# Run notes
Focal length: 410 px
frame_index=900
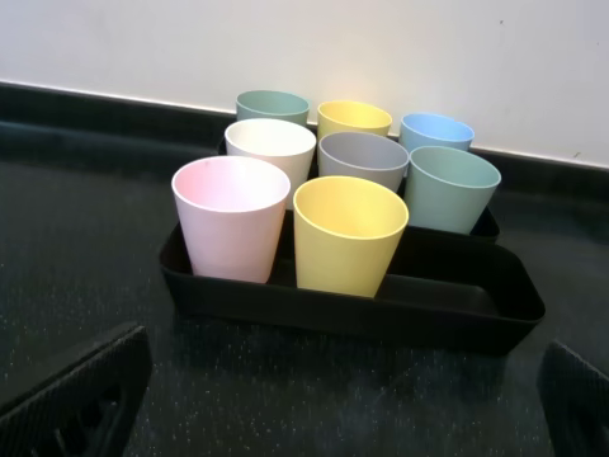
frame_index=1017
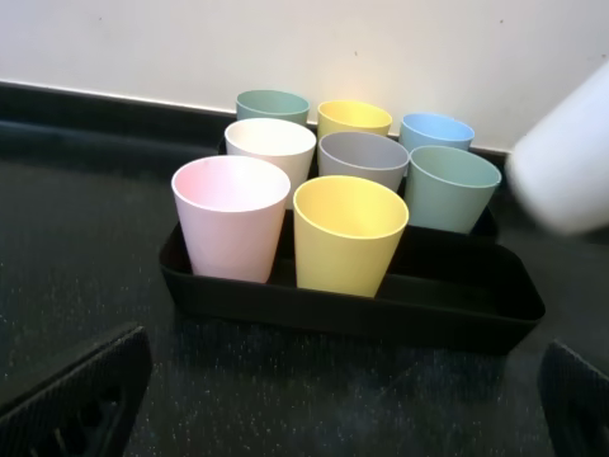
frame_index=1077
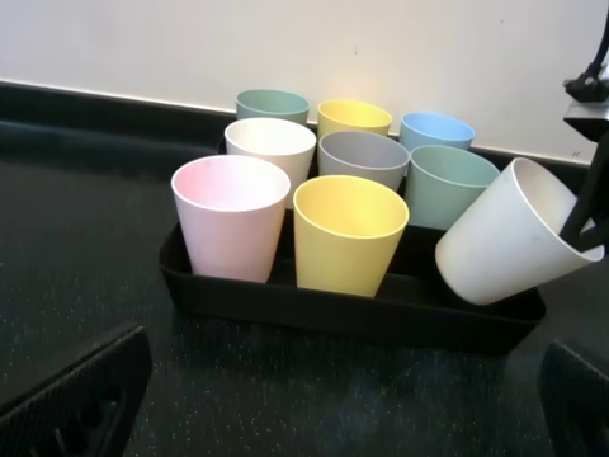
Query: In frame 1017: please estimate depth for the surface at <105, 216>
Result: ~39.0 cm
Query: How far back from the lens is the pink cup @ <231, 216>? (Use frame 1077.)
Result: ~26.0 cm
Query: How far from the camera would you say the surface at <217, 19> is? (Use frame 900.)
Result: ~46.6 cm
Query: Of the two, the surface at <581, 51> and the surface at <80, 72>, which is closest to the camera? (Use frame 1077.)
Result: the surface at <581, 51>
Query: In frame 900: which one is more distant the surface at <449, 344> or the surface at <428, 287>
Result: the surface at <428, 287>
